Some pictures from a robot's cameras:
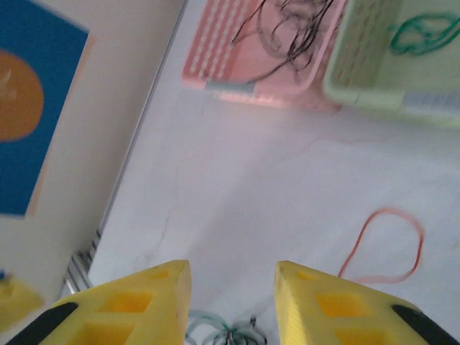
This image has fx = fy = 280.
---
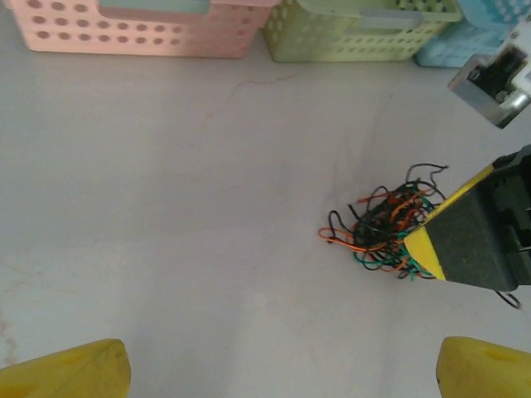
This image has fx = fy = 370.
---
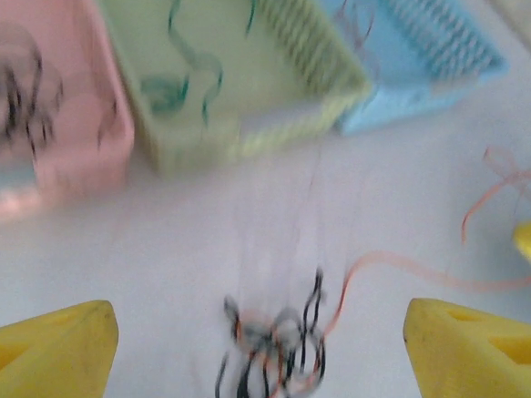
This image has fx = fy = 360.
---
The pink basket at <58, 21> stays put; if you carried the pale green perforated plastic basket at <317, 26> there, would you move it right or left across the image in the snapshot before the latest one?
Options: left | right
left
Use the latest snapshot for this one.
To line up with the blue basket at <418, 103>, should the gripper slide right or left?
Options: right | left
right
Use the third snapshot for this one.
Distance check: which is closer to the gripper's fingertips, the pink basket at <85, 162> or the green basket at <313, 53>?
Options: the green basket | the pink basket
the pink basket
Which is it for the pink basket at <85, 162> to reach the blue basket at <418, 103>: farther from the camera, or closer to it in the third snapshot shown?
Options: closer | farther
farther
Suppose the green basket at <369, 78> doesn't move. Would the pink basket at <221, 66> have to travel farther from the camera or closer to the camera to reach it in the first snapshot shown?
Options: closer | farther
closer
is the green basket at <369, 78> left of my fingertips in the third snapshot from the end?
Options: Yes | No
No
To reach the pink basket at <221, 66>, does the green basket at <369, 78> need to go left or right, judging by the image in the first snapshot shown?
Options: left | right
left
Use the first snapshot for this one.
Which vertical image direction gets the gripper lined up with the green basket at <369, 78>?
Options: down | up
up
